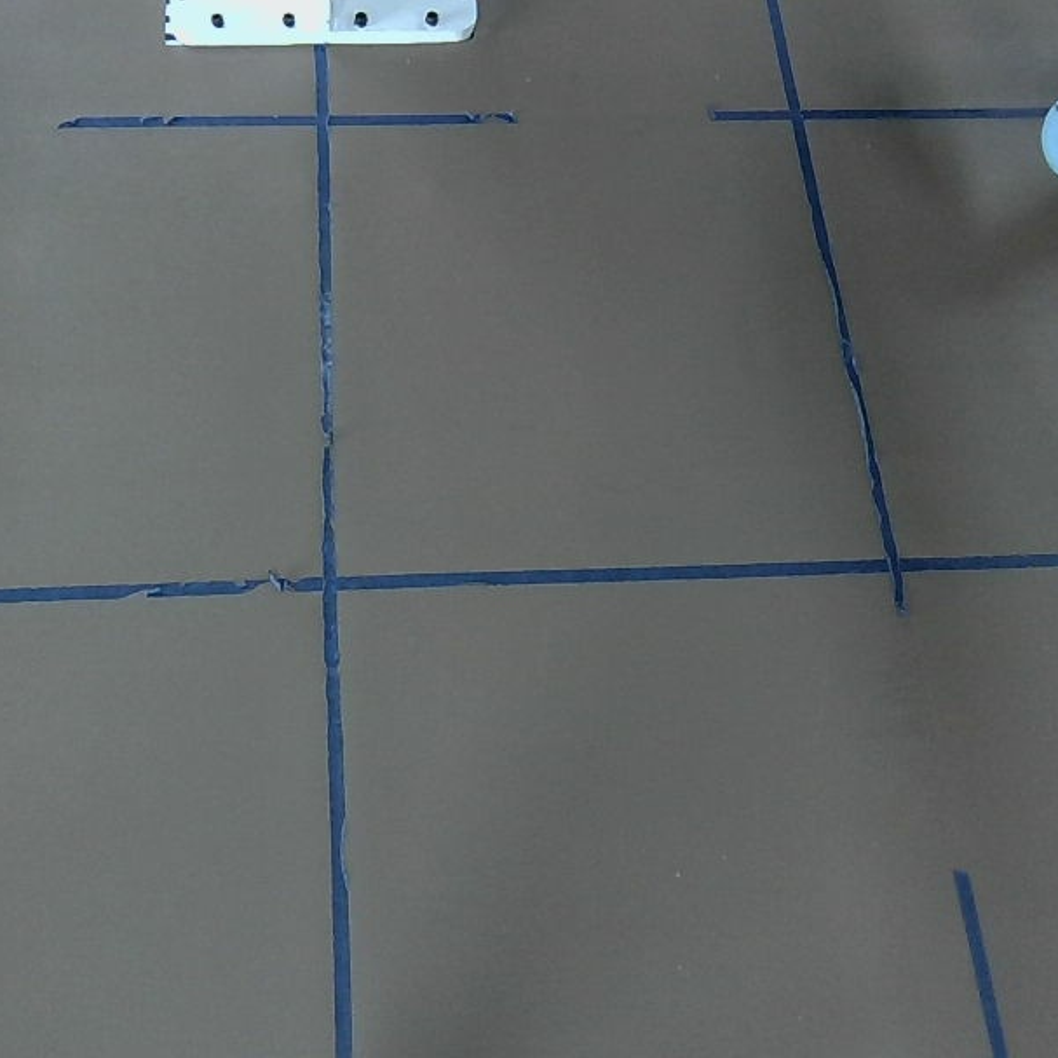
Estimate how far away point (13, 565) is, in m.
0.834
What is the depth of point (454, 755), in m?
0.788
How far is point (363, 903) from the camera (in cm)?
74.9
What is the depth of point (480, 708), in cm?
80.8
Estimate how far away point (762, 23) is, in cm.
106.2
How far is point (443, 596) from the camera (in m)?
0.837
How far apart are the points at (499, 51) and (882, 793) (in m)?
0.655
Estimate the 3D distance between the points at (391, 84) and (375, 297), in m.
0.208
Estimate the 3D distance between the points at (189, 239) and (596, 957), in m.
0.593
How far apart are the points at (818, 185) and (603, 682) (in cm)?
46.5
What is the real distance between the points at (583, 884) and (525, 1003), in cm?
7.8
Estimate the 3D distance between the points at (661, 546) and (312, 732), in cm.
27.6
